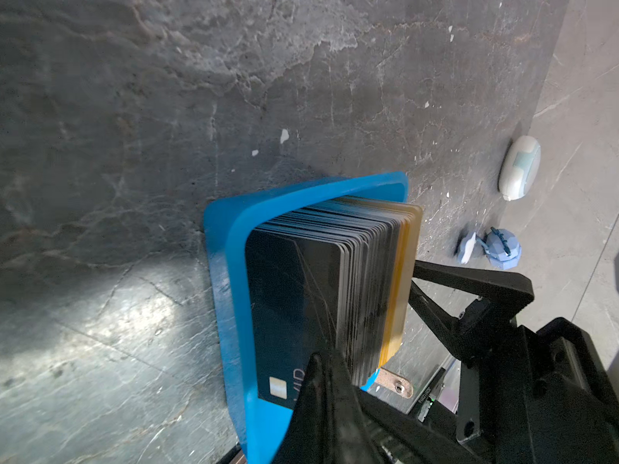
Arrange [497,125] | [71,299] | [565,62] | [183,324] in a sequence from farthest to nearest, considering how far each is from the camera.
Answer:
1. [565,62]
2. [497,125]
3. [183,324]
4. [71,299]

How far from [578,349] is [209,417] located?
189mm

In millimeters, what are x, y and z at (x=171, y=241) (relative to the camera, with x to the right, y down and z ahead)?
(-51, 3, 101)

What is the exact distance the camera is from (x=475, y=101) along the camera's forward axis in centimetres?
25.7

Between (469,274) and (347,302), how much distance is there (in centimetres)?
9.2

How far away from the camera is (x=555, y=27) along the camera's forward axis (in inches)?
16.12

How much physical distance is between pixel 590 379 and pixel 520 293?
41 mm

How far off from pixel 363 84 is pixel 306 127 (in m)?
0.05

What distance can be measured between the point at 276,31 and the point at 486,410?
0.20 metres

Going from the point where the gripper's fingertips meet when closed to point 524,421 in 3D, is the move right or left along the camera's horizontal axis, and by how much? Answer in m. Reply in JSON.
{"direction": "right", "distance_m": 0.091}

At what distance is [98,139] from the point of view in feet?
0.26

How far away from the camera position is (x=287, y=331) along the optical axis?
0.11m

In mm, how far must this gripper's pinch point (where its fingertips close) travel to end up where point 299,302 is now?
24

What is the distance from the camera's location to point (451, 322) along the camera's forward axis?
172 mm

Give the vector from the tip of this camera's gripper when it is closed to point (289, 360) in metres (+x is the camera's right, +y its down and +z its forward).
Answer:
(-0.014, 0.005, 0.020)

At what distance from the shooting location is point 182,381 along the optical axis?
12.4 cm

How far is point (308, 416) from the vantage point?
0.07 meters

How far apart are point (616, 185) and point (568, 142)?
0.371ft

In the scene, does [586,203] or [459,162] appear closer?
[459,162]

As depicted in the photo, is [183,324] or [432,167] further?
[432,167]

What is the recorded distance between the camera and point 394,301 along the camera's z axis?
13.0cm

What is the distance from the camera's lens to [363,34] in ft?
0.42

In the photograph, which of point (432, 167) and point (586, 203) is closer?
point (432, 167)

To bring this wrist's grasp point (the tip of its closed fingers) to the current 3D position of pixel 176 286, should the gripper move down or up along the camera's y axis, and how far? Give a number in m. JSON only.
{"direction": "up", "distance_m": 0.027}

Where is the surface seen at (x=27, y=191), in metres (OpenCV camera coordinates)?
(-0.073, -0.010, 0.073)

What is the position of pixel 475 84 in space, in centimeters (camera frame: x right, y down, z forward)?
(16.8, -14.0, 24.5)

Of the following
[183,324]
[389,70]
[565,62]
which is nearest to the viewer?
[183,324]
